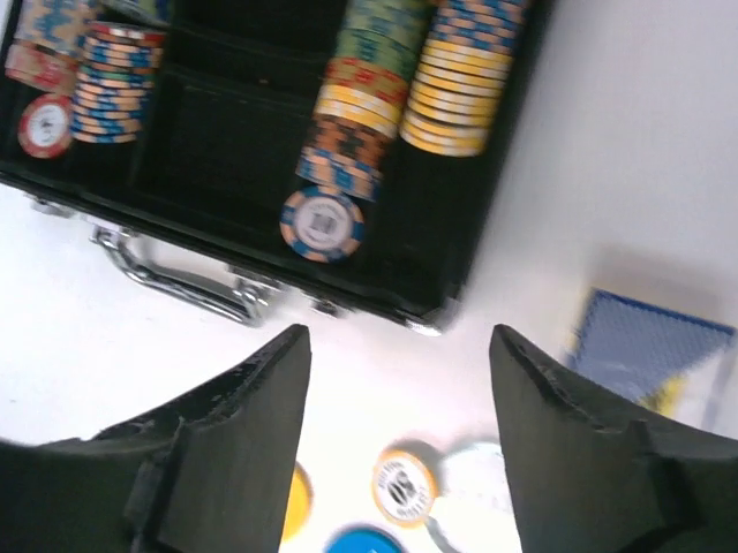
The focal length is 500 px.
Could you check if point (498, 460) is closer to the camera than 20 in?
Yes.
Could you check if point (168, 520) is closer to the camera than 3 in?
Yes.
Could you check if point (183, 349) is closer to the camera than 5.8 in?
No.
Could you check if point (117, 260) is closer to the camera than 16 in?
Yes.
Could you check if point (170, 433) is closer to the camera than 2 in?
No.
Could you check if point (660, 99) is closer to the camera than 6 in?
No.
